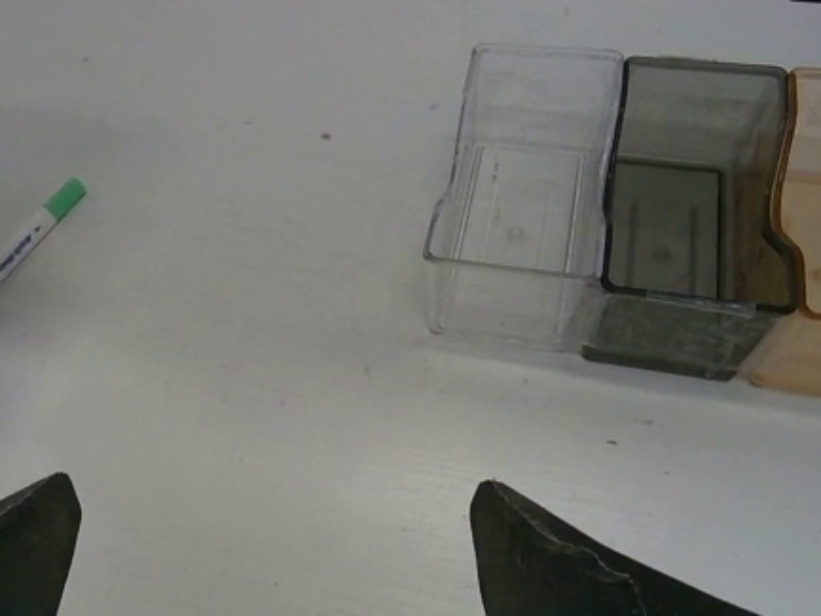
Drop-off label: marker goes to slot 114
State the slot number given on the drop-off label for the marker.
Slot 114
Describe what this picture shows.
A white surface holds a row of open translucent plastic bins on the right and a green-capped marker on the left, with dark gripper fingers at the bottom edge.
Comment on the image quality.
The image is somewhat soft and grainy, with dull, muted lighting.
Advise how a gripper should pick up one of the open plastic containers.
Grip a side wall gently
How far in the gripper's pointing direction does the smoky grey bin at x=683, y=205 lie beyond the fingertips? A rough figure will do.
28 cm
